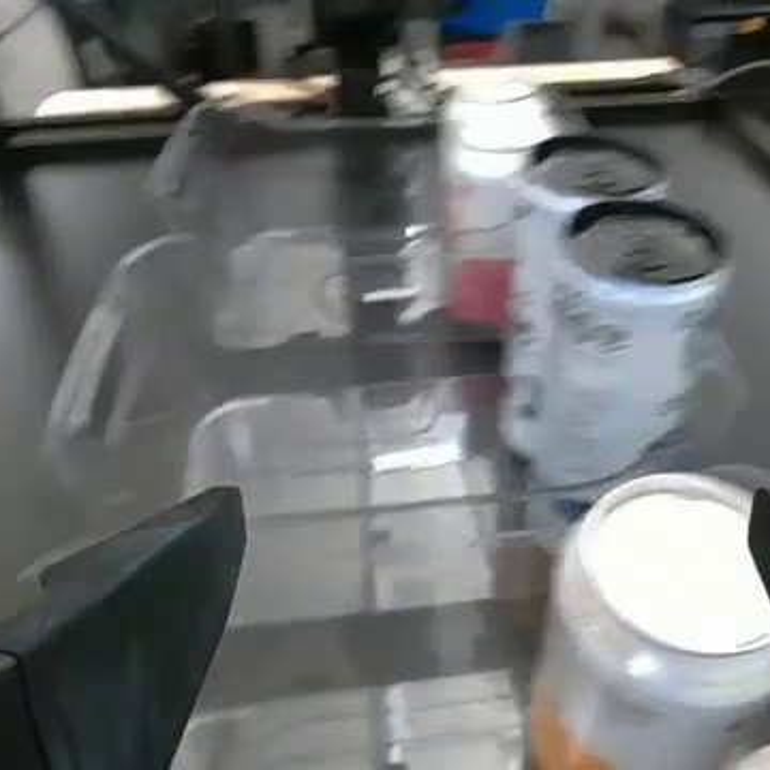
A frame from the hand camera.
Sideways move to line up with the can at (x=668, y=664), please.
4.8 cm to the right
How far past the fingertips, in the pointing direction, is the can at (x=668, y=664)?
~3.9 cm
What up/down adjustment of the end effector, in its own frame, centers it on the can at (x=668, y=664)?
6.7 cm down
